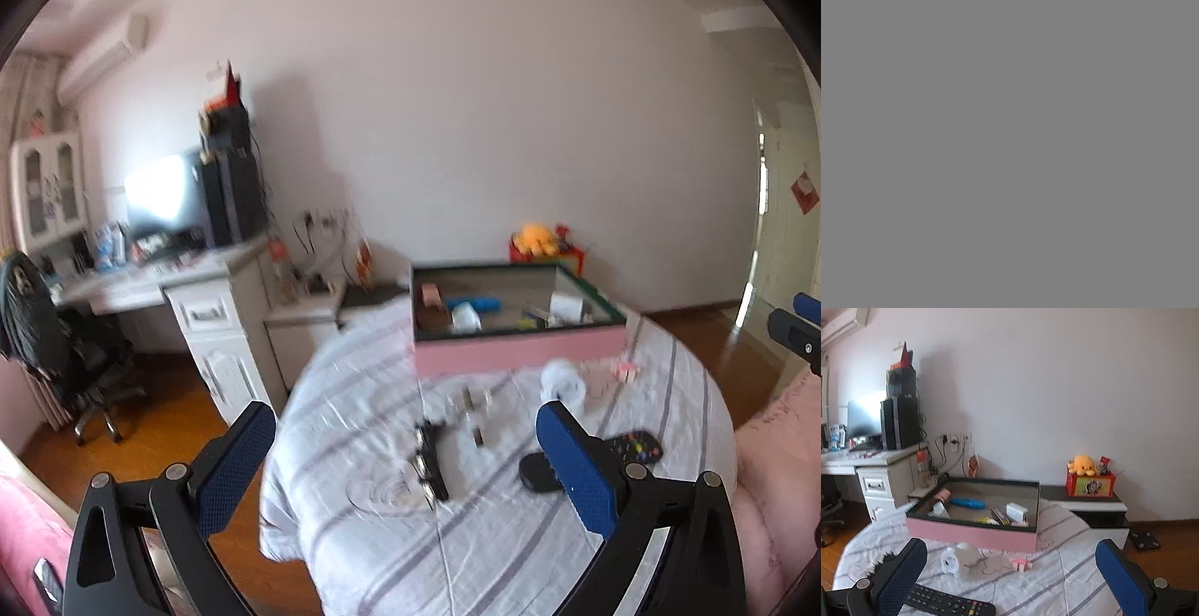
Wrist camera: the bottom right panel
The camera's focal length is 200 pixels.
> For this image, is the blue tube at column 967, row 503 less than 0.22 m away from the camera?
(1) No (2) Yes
1
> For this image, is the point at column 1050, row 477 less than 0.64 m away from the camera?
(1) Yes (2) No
2
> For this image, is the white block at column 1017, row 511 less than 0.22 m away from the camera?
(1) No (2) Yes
1
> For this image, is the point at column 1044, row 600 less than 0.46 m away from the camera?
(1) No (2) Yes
2
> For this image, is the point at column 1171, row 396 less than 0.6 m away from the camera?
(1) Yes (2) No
2
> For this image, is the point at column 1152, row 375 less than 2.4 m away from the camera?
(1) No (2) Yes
2
